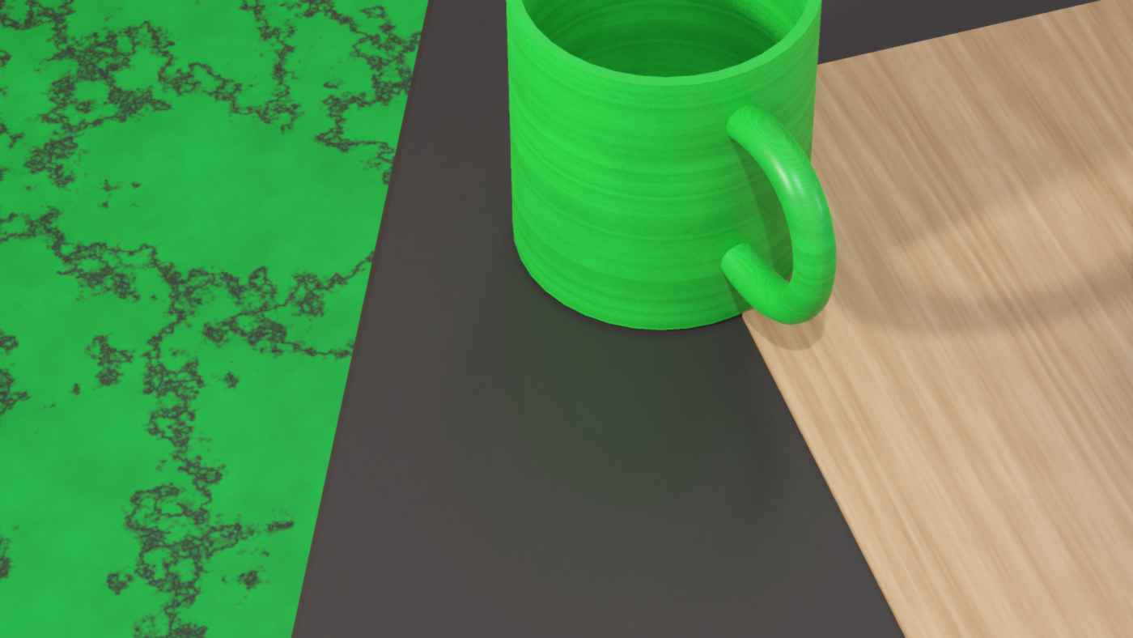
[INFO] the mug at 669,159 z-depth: 28.0 inches
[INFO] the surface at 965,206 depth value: 30.8 inches
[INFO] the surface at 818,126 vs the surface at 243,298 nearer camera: the surface at 818,126
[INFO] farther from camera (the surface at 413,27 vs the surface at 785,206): the surface at 413,27
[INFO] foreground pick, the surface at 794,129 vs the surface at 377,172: the surface at 794,129
